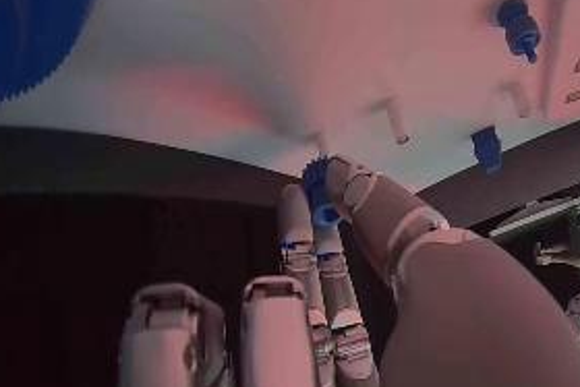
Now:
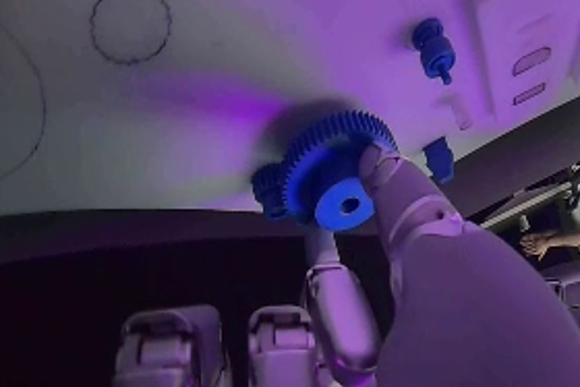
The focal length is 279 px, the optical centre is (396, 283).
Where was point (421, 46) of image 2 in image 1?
[506, 23]
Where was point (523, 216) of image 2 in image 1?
[534, 227]
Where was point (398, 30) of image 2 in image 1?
[487, 2]
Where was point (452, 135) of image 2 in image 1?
[504, 124]
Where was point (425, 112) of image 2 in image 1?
[483, 97]
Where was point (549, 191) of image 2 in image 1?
[561, 205]
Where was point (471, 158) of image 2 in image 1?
[515, 151]
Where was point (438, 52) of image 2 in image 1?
[525, 30]
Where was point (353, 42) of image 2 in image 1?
[447, 1]
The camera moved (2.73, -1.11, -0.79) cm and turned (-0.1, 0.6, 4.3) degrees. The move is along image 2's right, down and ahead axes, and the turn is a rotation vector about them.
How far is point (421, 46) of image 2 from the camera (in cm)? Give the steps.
In image 1: (506, 23)
Lens distortion: too large to triangulate
Depth ≈ 9.4 cm
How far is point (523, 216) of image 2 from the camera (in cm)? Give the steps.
In image 1: (534, 227)
Lens distortion: too large to triangulate
Depth ≈ 157.1 cm
